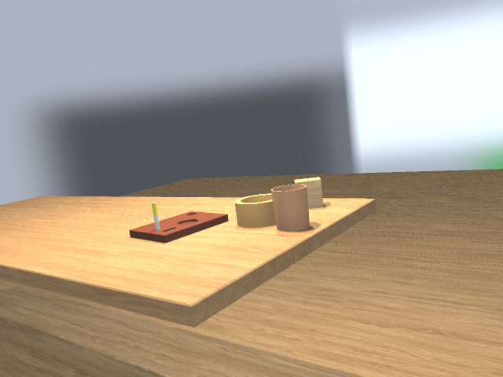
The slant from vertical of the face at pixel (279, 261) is 1 deg.
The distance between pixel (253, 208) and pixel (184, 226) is 0.15 metres.
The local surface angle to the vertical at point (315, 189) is 0 deg.
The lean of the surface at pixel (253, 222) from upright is 0 deg.
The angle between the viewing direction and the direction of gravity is 81 deg.
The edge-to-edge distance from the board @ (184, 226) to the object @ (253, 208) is 0.03 metres.
